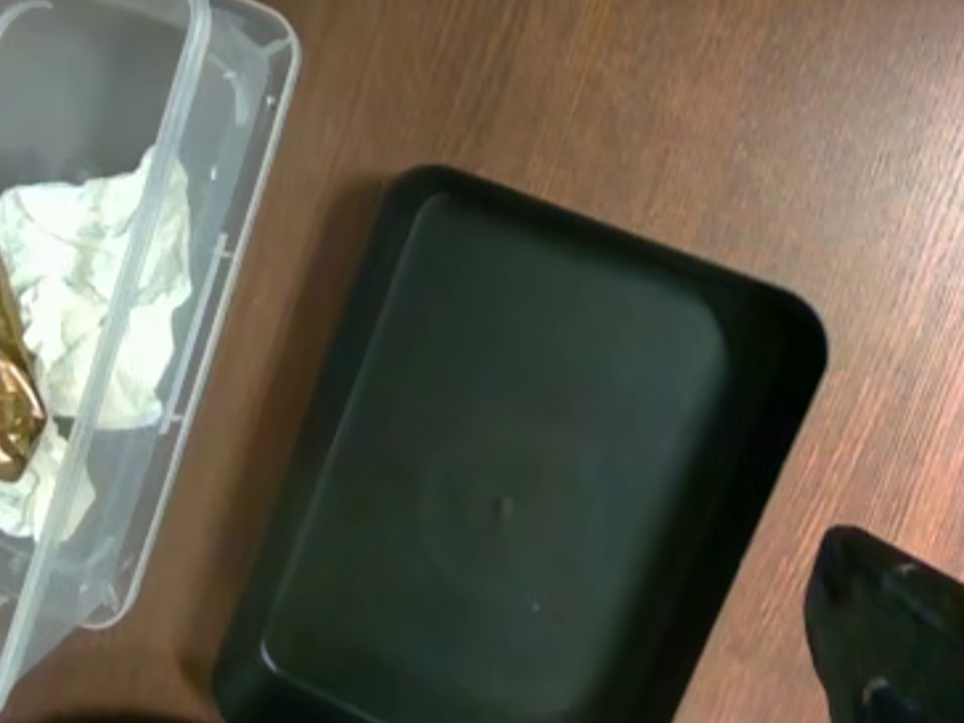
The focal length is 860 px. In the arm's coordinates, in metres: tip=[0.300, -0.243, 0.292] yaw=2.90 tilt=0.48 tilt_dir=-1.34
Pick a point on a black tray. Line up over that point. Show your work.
Black tray: pixel (568, 385)
Going straight down, the gripper lands at: (549, 324)
Offset right in the image ≈ 0.009 m
Offset up in the image ≈ -0.028 m
Image right, in the arm's axes = (cos(yaw), sin(yaw)) = (cos(2.90), sin(2.90)) = (-0.971, 0.239)
Image up, in the arm's axes = (-sin(yaw), cos(yaw)) = (-0.239, -0.971)
Move = offset right × image right + offset up × image up = 0.009 × (-0.971, 0.239) + (-0.028) × (-0.239, -0.971) = (-0.002, 0.029) m
Target = tip + move = (0.300, -0.243) + (-0.002, 0.029) = (0.298, -0.214) m
Distance to move = √((-0.002)² + 0.029²) = 0.029 m
Lined up already (within 0.02 m)? 0.029 ≥ 0.02, so no
